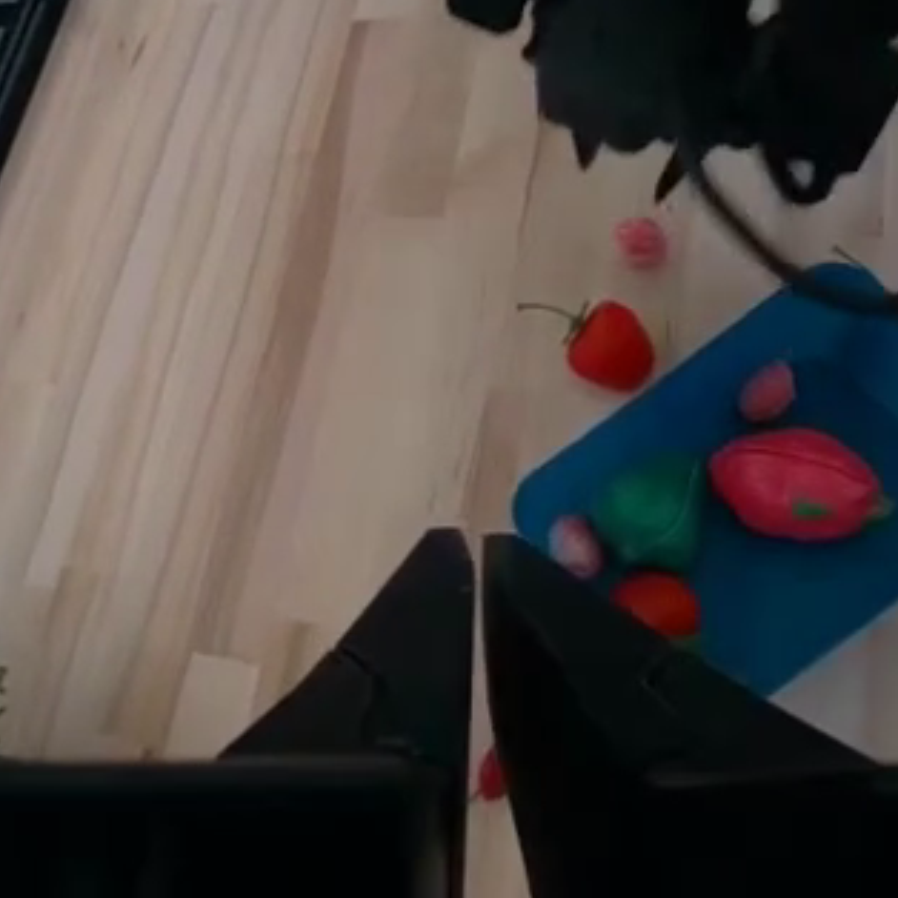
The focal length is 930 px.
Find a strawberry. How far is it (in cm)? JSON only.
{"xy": [604, 341], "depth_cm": 46.2}
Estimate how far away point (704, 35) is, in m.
0.329
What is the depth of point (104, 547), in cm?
52.9
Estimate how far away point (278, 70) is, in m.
0.636
